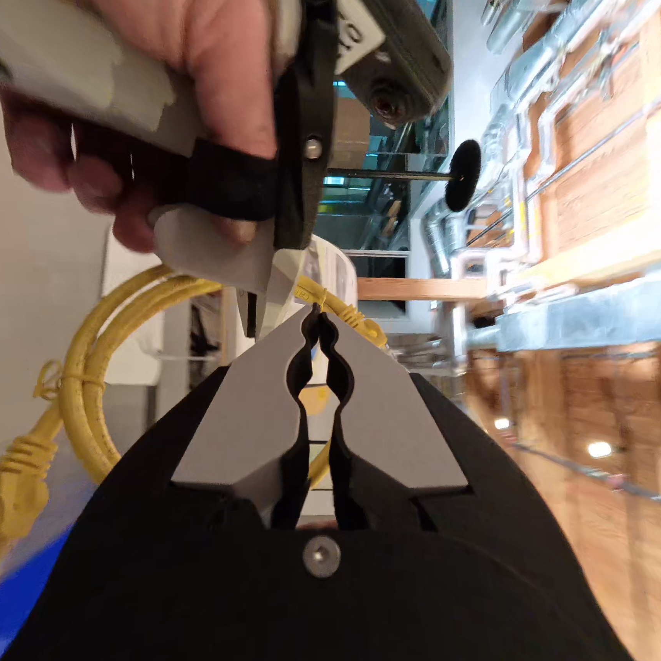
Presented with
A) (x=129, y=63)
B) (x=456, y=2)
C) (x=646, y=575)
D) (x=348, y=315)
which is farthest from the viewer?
(x=456, y=2)

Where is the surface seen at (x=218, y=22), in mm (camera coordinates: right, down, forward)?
(-32, -86, 90)

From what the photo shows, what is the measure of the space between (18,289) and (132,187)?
10.55 inches

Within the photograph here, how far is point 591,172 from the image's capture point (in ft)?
9.56

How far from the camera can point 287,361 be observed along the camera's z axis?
97 millimetres

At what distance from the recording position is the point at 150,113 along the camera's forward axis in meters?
0.11

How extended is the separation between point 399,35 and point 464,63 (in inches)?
173.15

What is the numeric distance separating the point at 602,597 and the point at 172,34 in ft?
13.75

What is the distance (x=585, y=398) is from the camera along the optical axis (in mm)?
2856

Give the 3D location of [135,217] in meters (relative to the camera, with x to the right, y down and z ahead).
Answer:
(-0.080, -0.046, 0.128)

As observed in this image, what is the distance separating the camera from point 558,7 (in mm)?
2944

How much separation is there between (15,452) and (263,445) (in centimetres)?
9.5

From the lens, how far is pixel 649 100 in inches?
84.92

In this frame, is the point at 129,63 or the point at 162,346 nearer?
the point at 129,63

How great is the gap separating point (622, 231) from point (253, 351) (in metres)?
2.71

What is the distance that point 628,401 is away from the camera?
248.7 centimetres

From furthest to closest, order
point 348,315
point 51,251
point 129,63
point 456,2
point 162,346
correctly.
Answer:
point 456,2 > point 162,346 > point 51,251 > point 348,315 > point 129,63

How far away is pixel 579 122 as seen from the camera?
3066 mm

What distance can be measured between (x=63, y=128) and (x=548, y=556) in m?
0.19

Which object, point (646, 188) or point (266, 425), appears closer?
point (266, 425)

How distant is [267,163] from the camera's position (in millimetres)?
112

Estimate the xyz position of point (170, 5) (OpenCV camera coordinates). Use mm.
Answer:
(-43, -86, 86)

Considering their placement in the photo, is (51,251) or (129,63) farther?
(51,251)
